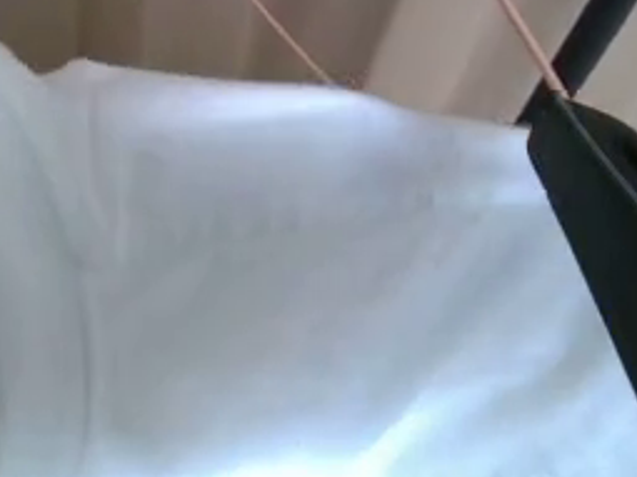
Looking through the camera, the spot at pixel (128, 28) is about 71.1 cm away.
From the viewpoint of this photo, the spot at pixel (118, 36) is 71.7 cm away.
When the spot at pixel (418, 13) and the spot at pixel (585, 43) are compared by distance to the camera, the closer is the spot at pixel (585, 43).
